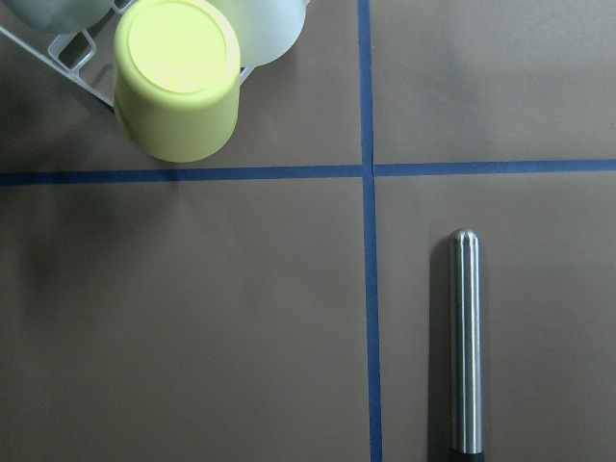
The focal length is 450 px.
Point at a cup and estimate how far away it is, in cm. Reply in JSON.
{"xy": [176, 48], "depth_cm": 20.6}
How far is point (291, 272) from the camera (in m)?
0.361
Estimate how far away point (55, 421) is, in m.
0.354
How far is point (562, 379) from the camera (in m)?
0.367
